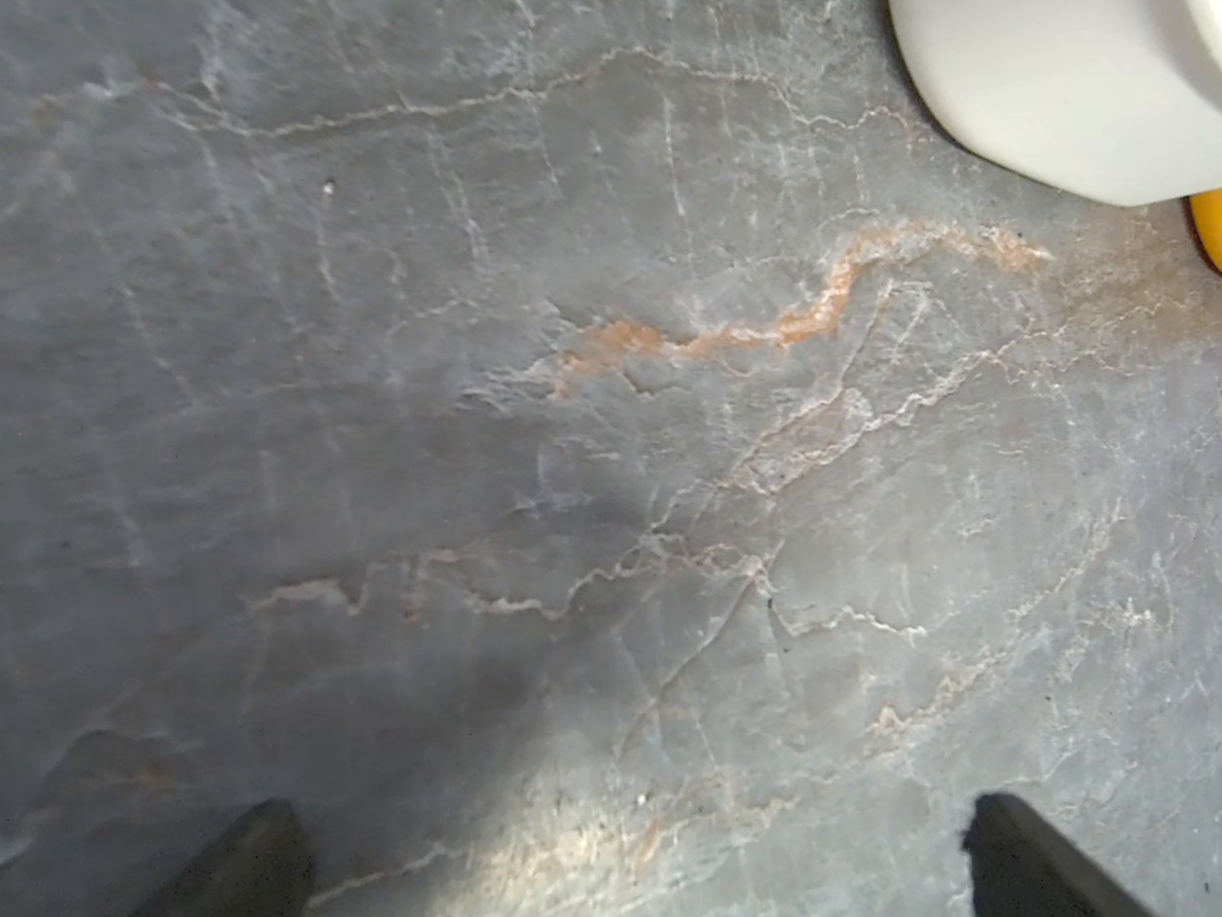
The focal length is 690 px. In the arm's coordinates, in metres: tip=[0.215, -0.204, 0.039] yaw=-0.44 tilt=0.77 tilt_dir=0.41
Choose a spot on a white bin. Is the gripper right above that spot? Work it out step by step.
White bin: pixel (1154, 1)
Going straight down, the gripper lands at: (524, 781)
Gap right in the image ≈ 0.095 m
Gap up in the image ≈ 0.129 m
Image right, in the arm's axes = (cos(yaw), sin(yaw)) = (cos(-0.44), sin(-0.44)) = (0.905, -0.426)
Image up, in the arm's axes = (-sin(yaw), cos(yaw)) = (0.426, 0.905)
Move = gap right · image right + gap up · image up = 0.095 · (0.905, -0.426) + 0.129 · (0.426, 0.905) = (0.141, 0.076) m
New position = tip + move = (0.215, -0.204) + (0.141, 0.076) = (0.356, -0.128) m
Distance to move = √(0.141² + 0.076²) = 0.160 m
Lined up (within 0.02 m)? 0.160 ≥ 0.02, so no
